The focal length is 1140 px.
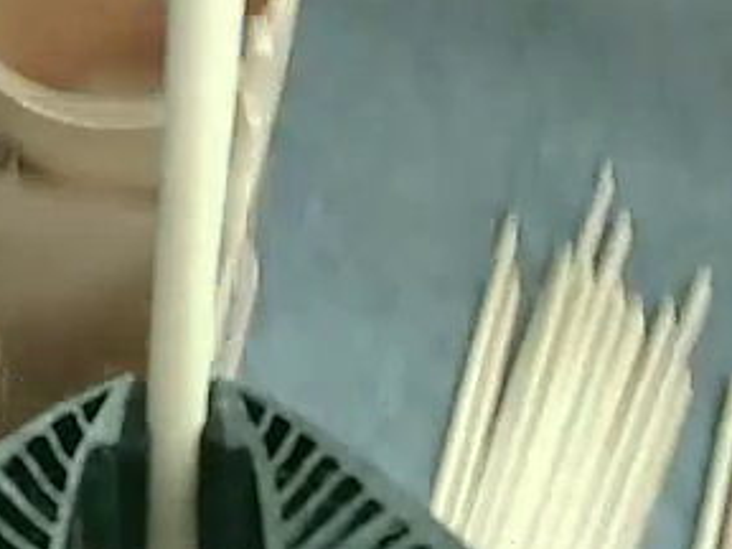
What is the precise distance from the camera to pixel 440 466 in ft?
1.26

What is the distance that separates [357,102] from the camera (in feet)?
1.49

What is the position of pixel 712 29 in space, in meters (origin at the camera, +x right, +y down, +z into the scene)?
(0.145, -0.104, 0.493)

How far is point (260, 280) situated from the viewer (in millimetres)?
412

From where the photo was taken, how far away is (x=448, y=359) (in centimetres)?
40.8

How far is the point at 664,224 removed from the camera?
444 millimetres

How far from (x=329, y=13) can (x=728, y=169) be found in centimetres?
16.9

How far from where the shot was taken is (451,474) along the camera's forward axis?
382 mm

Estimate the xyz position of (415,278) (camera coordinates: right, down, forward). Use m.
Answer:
(0.018, 0.001, 0.421)

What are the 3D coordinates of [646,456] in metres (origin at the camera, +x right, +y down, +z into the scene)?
(0.091, 0.059, 0.395)

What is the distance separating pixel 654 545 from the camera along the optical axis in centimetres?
38.7

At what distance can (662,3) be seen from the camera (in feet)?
1.63

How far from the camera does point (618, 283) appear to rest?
0.43 meters
